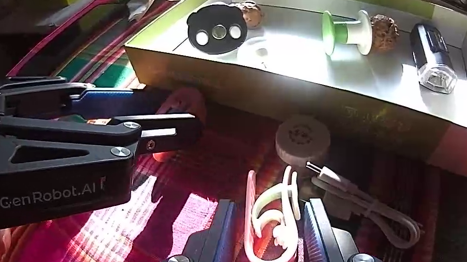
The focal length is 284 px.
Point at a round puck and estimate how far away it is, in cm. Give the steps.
Location: (302, 141)
Edges: (278, 127), (325, 156)
Apparent size = sqrt((325 - 278)^2 + (156 - 127)^2) = 55 px
Physical size ≈ 2.7 cm
Distance from the camera = focal length * physical size / apparent size = 284 * 2.7 / 55 = 13.9 cm
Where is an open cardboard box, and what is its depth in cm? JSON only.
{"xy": [361, 109], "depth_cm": 12.8}
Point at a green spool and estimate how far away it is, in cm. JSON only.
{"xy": [345, 31], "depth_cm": 17.8}
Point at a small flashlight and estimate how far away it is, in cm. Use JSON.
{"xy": [433, 59], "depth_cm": 16.4}
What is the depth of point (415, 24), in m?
0.197
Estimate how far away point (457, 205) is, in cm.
12.1
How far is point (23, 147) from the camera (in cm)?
6.3
